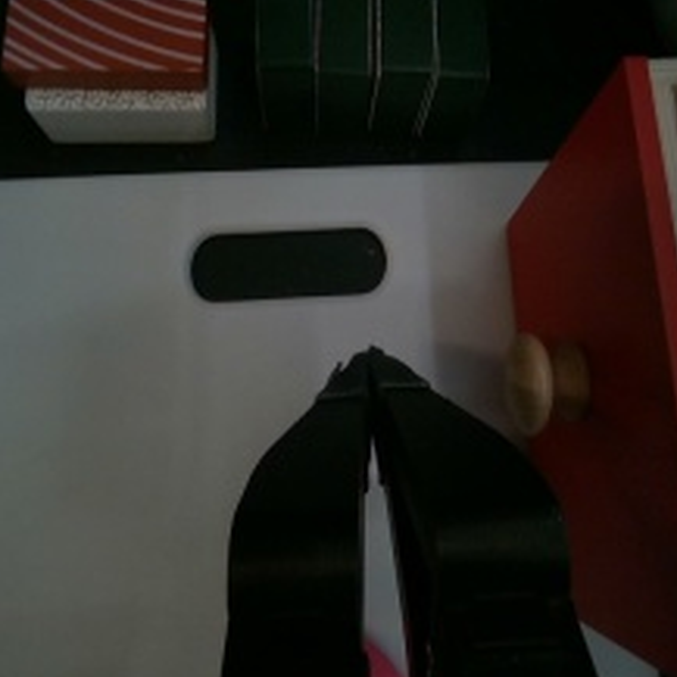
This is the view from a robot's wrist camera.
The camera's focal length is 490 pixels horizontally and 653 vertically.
- front-most of point (x=347, y=425), point (x=444, y=229): point (x=347, y=425)
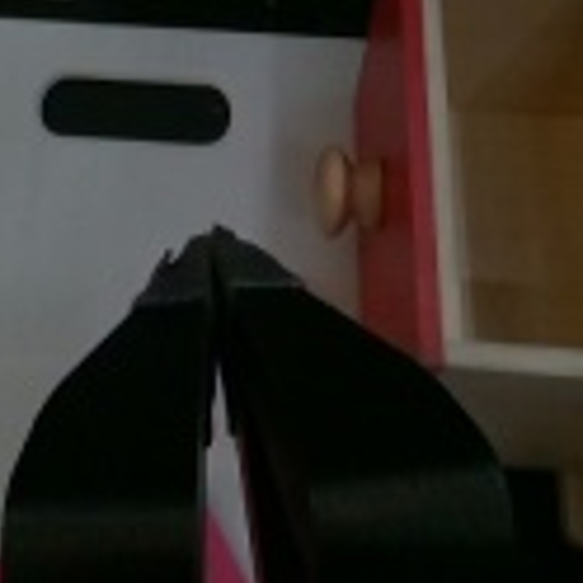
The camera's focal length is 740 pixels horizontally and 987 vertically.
- front-most of point (x=312, y=152), point (x=213, y=298): point (x=213, y=298)
